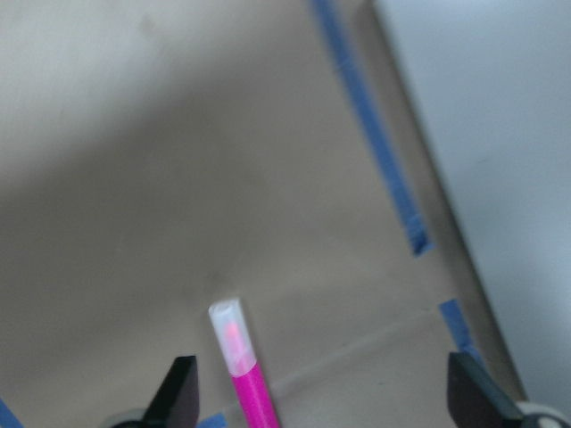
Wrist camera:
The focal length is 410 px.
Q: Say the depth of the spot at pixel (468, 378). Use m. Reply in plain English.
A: The z-distance from the camera to the spot at pixel (468, 378) is 0.13 m.
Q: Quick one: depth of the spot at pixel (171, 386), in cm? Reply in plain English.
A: From where the picture was taken, the spot at pixel (171, 386) is about 12 cm away.
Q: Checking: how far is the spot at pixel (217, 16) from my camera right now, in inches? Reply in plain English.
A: In camera coordinates, the spot at pixel (217, 16) has a depth of 7 in.
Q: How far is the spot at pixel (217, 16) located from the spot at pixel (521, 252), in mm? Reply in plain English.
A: The spot at pixel (217, 16) and the spot at pixel (521, 252) sit about 188 mm from each other.
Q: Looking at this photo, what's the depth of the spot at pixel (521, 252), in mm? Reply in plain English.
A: The spot at pixel (521, 252) has a depth from the camera of 211 mm.
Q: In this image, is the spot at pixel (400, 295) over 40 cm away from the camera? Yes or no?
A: no
